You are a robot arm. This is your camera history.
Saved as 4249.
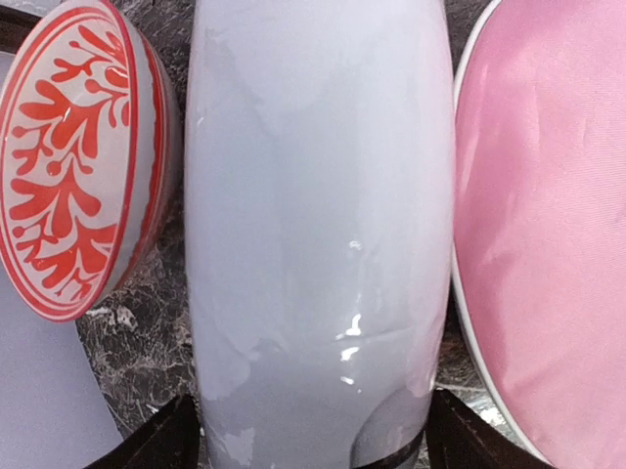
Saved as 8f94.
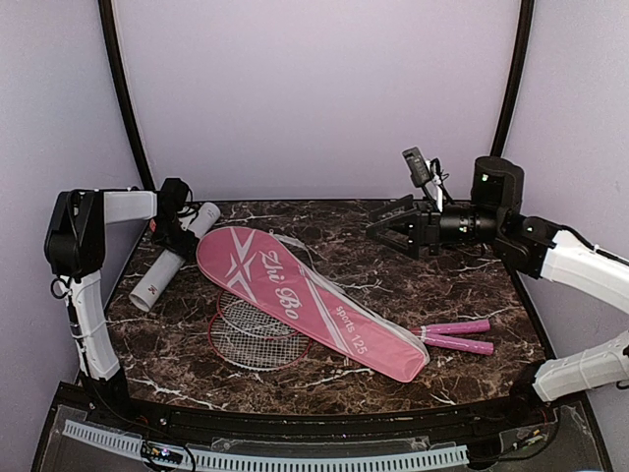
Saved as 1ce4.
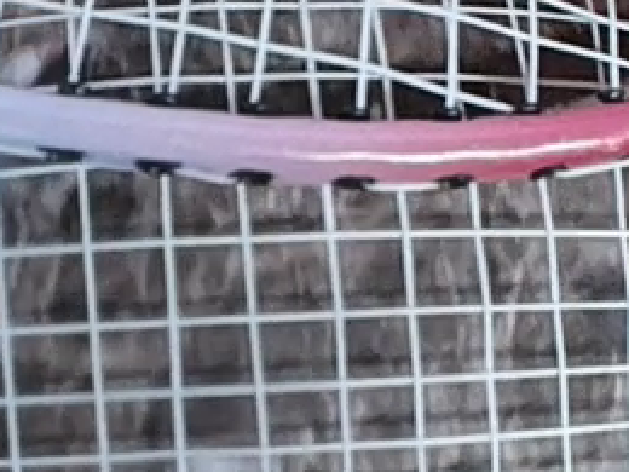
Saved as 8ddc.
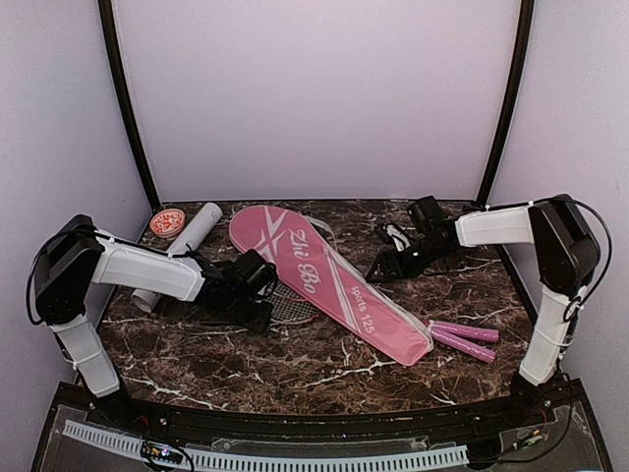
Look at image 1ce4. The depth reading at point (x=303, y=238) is four inches.
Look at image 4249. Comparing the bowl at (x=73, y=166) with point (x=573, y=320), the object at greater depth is the bowl at (x=73, y=166).
